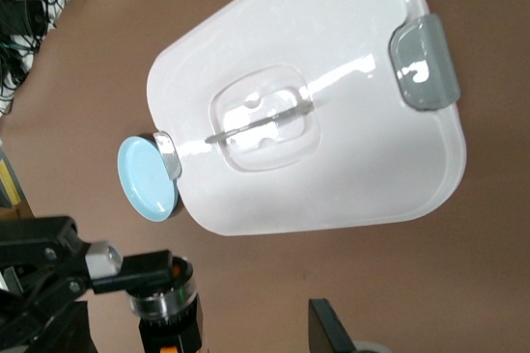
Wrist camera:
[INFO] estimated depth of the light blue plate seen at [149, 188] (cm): 79.3
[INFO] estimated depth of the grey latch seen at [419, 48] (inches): 10.5
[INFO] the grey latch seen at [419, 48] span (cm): 6.5
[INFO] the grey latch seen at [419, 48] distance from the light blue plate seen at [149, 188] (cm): 61.8
